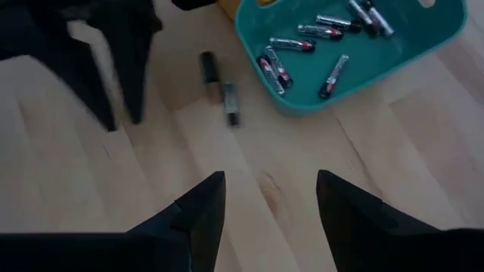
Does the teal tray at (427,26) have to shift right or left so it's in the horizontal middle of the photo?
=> Left
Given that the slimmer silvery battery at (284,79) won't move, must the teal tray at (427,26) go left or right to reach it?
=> Left
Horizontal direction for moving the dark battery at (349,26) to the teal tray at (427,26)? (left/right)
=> Right
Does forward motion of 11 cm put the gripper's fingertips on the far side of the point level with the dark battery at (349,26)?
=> No
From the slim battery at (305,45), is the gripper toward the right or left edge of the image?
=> Left
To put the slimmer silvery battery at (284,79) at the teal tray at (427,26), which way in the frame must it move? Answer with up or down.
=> Up
